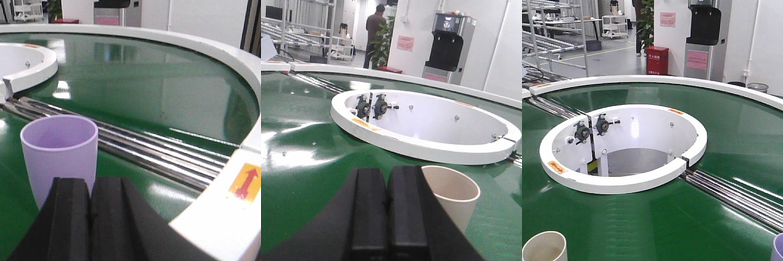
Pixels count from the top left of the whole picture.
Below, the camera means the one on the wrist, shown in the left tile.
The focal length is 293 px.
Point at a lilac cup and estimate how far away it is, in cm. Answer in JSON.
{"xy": [59, 156], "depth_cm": 25.9}
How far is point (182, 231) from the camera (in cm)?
24.8
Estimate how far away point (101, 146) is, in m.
0.465
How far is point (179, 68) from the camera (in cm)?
83.2
